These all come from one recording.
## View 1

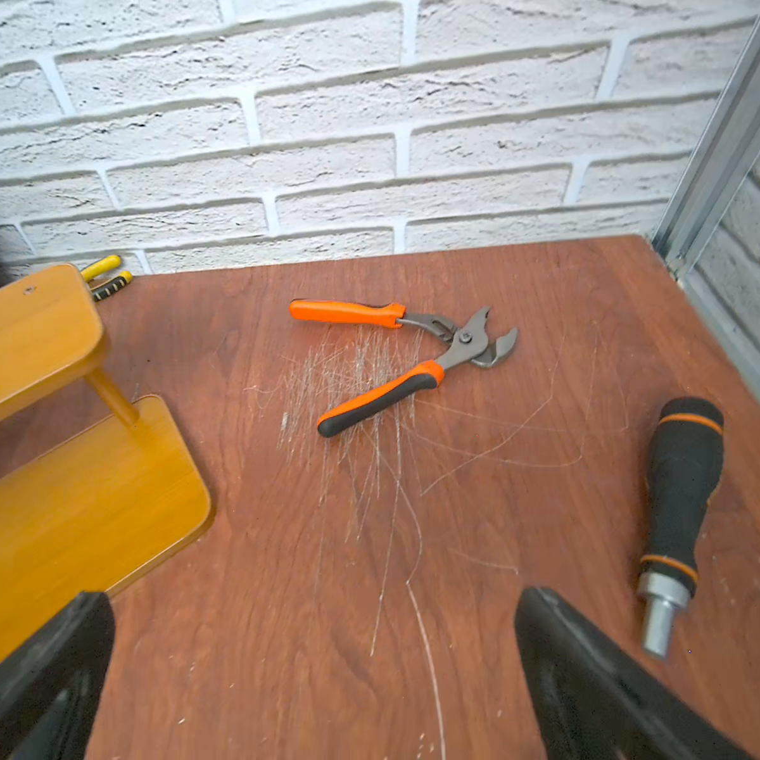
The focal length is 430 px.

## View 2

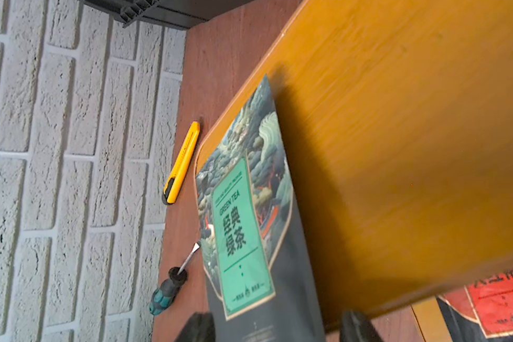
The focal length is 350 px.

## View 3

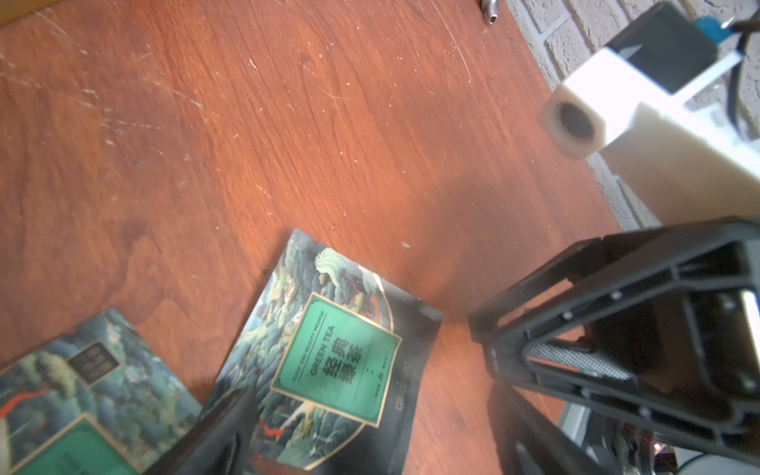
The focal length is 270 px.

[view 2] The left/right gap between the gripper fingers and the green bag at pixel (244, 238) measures 1.3 cm left.
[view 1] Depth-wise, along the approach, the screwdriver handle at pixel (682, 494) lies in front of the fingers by 13.2 cm.
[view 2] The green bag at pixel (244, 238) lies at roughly 12.7 cm from the camera.
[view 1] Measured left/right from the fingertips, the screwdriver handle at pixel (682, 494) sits 21.2 cm right.
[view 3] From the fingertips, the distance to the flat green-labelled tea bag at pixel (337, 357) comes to 3.3 cm.
